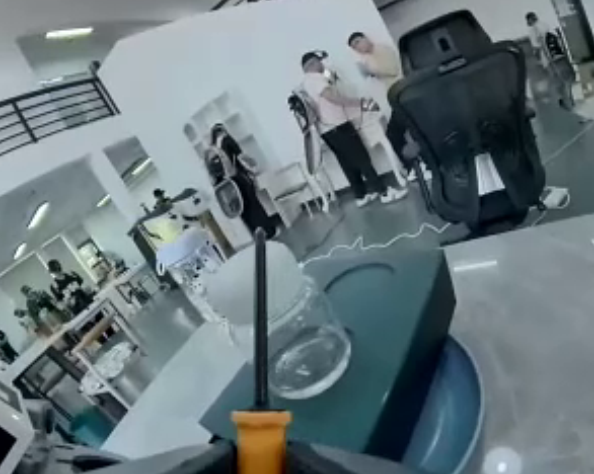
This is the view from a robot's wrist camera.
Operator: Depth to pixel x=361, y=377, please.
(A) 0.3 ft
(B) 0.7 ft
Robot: (B)
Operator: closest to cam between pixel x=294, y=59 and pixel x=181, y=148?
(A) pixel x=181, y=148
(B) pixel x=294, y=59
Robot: (B)
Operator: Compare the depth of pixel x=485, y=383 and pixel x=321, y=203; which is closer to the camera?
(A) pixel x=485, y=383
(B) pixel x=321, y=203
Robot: (A)
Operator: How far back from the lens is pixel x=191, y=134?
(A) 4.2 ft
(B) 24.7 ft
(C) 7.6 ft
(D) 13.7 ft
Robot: (D)
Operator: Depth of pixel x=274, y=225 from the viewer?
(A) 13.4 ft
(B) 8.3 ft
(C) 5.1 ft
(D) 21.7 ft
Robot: (A)
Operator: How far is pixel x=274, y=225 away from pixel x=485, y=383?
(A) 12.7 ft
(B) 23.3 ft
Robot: (A)
